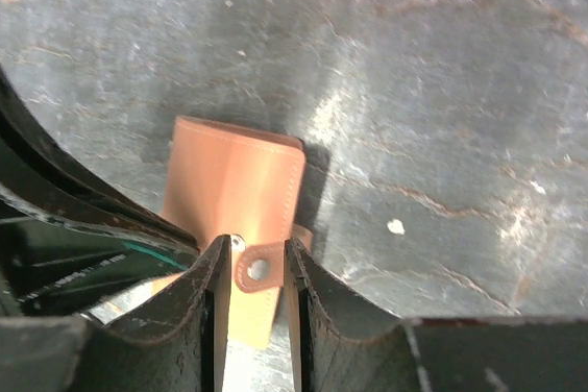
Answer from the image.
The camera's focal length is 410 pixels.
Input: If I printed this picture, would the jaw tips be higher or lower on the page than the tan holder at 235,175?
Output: lower
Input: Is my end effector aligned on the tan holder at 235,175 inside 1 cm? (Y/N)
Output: N
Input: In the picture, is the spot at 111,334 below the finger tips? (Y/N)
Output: Y
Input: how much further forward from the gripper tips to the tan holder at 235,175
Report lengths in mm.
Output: around 51 mm
